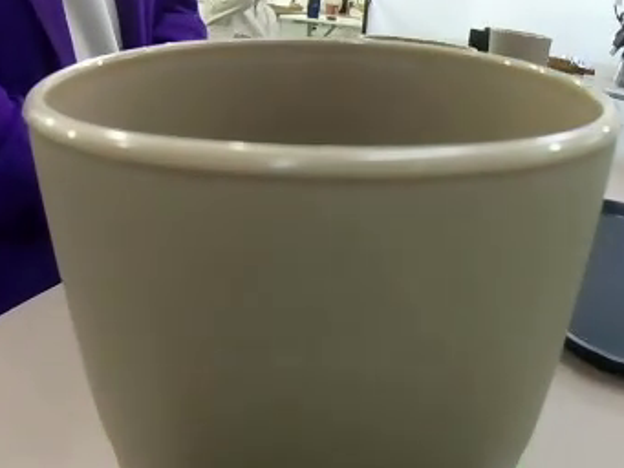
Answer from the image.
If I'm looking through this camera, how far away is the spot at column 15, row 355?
Approximately 33.2 centimeters.
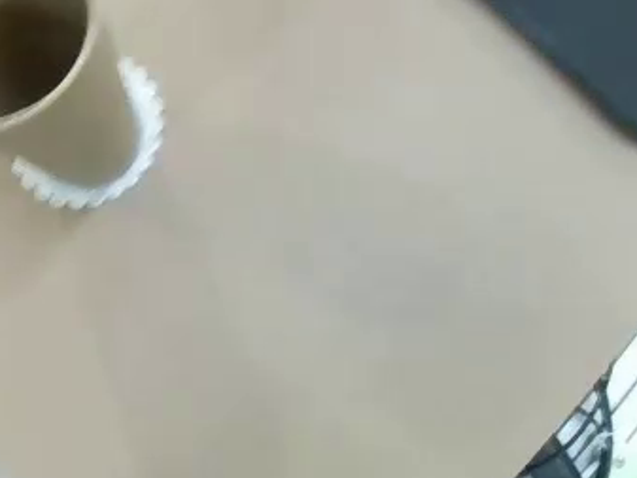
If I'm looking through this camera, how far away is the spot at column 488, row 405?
Approximately 39.7 centimeters.
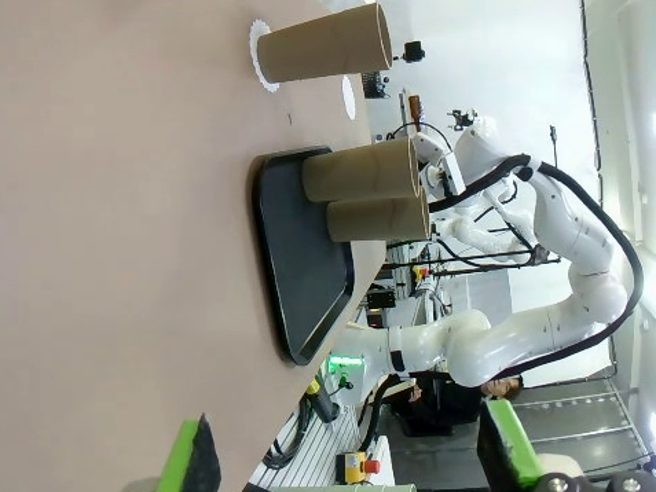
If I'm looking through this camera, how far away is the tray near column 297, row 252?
Approximately 65.8 centimeters.
